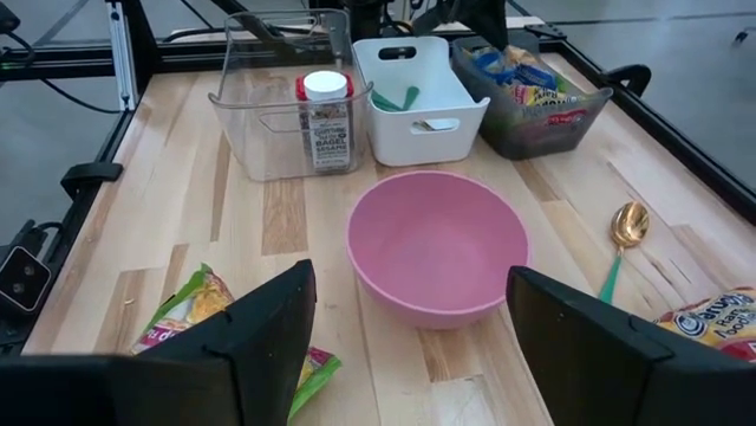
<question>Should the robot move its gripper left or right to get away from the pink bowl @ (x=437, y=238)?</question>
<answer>Left.</answer>
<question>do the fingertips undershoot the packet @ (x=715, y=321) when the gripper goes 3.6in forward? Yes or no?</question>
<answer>Yes.</answer>
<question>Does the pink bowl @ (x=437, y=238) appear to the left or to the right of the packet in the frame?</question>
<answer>Left.</answer>
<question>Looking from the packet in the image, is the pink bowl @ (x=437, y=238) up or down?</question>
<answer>Up.</answer>
